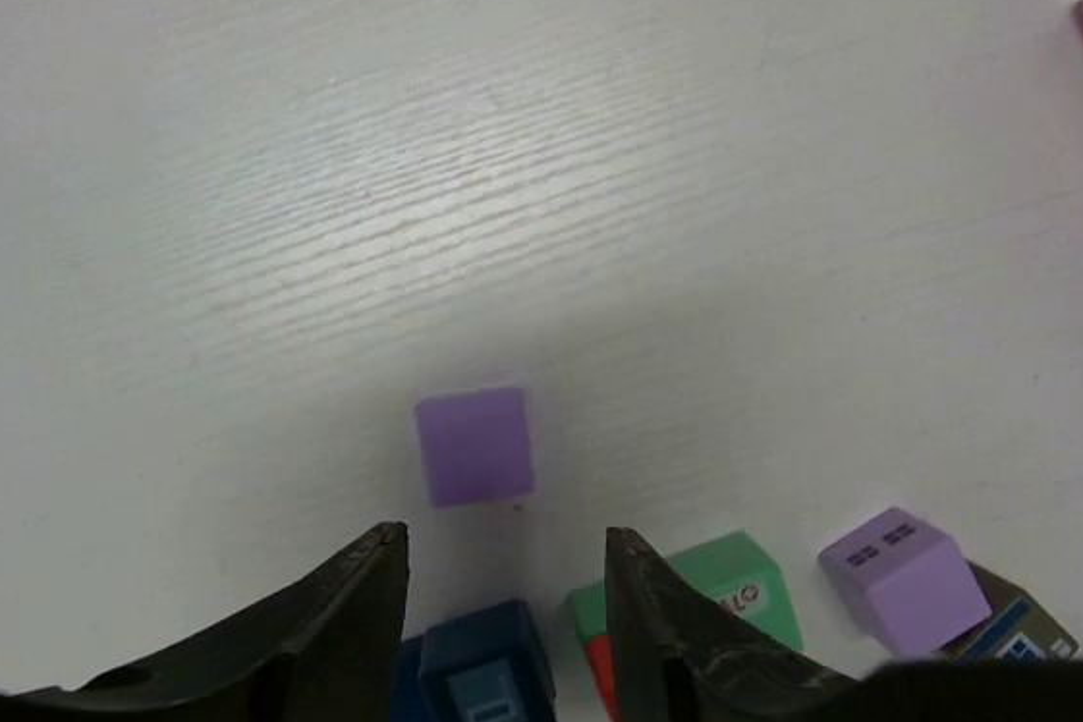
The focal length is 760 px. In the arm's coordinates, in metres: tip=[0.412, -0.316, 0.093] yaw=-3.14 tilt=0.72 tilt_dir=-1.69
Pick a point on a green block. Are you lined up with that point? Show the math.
Green block: pixel (726, 566)
Spot straight below the gripper: (487, 476)
Error right in the picture ≈ 0.067 m
Error up in the picture ≈ -0.026 m
Picture right, in the arm's axes = (cos(yaw), sin(yaw)) = (cos(-3.14), sin(-3.14)) = (-1.000, -0.002)
Picture up, in the arm's axes = (-sin(yaw), cos(yaw)) = (0.002, -1.000)
Move = error right × picture right + error up × picture up = 0.067 × (-1.000, -0.002) + (-0.026) × (0.002, -1.000) = (-0.067, 0.026) m
New position = tip + move = (0.412, -0.316) + (-0.067, 0.026) = (0.345, -0.290) m
Distance to move = √((-0.067)² + 0.026²) = 0.072 m
Lined up (within 0.02 m)? 0.072 ≥ 0.02, so no
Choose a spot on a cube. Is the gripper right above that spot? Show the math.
Cube: pixel (487, 680)
Spot straight below the gripper: (487, 476)
Error right in the picture ≈ -0.002 m
Error up in the picture ≈ -0.047 m
Picture right, in the arm's axes = (cos(yaw), sin(yaw)) = (cos(-3.14), sin(-3.14)) = (-1.000, -0.002)
Picture up, in the arm's axes = (-sin(yaw), cos(yaw)) = (0.002, -1.000)
Move = error right × picture right + error up × picture up = -0.002 × (-1.000, -0.002) + (-0.047) × (0.002, -1.000) = (0.002, 0.047) m
New position = tip + move = (0.412, -0.316) + (0.002, 0.047) = (0.414, -0.269) m
Distance to move = √(0.002² + 0.047²) = 0.047 m
Lined up (within 0.02 m)? 0.047 ≥ 0.02, so no
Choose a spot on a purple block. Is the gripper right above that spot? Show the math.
Purple block: pixel (902, 576)
Spot straight below the gripper: (487, 476)
Error right in the picture ≈ 0.115 m
Error up in the picture ≈ -0.027 m
Picture right, in the arm's axes = (cos(yaw), sin(yaw)) = (cos(-3.14), sin(-3.14)) = (-1.000, -0.002)
Picture up, in the arm's axes = (-sin(yaw), cos(yaw)) = (0.002, -1.000)
Move = error right × picture right + error up × picture up = 0.115 × (-1.000, -0.002) + (-0.027) × (0.002, -1.000) = (-0.115, 0.027) m
New position = tip + move = (0.412, -0.316) + (-0.115, 0.027) = (0.297, -0.289) m
Distance to move = √((-0.115)² + 0.027²) = 0.118 m
Lined up (within 0.02 m)? 0.118 ≥ 0.02, so no
